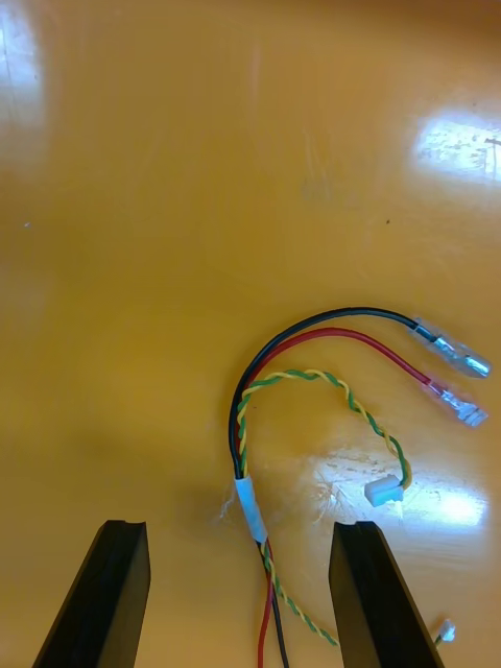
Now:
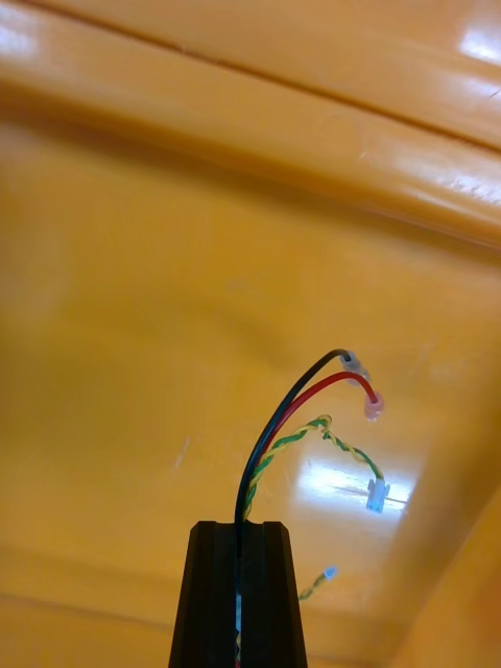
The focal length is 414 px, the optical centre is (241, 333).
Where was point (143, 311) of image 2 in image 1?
[153, 251]
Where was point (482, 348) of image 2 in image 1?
out of view
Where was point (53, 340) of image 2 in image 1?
[0, 319]
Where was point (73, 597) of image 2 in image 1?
out of view
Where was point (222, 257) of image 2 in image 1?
[293, 133]
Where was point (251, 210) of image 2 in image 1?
[345, 31]
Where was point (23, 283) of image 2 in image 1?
out of view
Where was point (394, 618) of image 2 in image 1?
out of view
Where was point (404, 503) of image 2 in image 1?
out of view
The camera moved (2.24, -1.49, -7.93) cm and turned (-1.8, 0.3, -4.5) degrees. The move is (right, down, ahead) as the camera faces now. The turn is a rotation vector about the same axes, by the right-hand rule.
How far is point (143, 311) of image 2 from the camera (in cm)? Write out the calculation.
Same point in image 1: (153, 251)
Lens distortion: small
Without the rotation = (153, 251) rotated by (1.8, -0.3, 4.5) degrees = (157, 230)
Shift in y = 230 - 311 = -81 px
Pixels from centre = 230 - 333 = -103 px
Depth = (focal length * move down - pixels from centre * move ahead) / shift = (414 * (-1.49) - (-103) * (-7.93)) / (-81) = (-616.86 - 816.79) / (-81) = -1433.65 / (-81) = 17.7 cm
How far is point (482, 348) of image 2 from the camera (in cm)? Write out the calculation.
Same point in image 1: out of view, so can't triangulate
Depth by eye: about 18.4 cm
